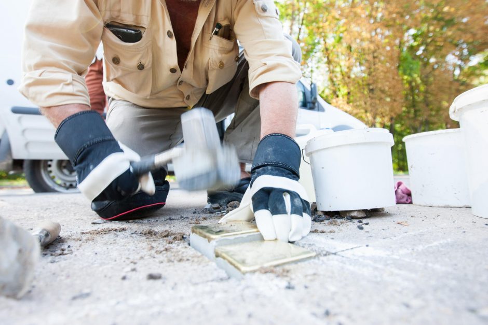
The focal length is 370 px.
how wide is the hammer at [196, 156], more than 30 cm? No.
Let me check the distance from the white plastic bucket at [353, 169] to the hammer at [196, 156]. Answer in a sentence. The distance is about 34.3 cm.
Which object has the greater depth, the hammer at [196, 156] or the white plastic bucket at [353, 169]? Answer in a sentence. It would be the white plastic bucket.
